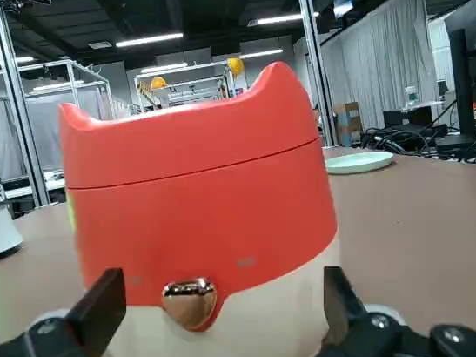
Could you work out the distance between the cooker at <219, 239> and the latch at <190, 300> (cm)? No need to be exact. 3 cm
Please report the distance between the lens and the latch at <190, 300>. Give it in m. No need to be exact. 0.16 m
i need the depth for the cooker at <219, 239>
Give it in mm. 160 mm
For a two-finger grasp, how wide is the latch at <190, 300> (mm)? 25 mm
